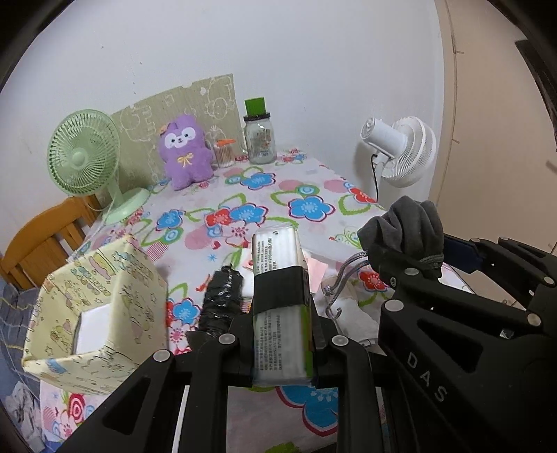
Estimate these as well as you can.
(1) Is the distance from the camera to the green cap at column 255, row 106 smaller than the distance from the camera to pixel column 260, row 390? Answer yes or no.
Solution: no
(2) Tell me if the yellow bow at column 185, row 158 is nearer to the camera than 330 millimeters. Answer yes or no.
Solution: no
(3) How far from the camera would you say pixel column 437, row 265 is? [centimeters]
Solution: approx. 10.3 centimeters
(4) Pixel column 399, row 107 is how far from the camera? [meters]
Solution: approx. 0.715 meters
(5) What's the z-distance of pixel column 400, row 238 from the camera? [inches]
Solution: approx. 4.6 inches
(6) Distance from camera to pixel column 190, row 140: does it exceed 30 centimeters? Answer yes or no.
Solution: yes
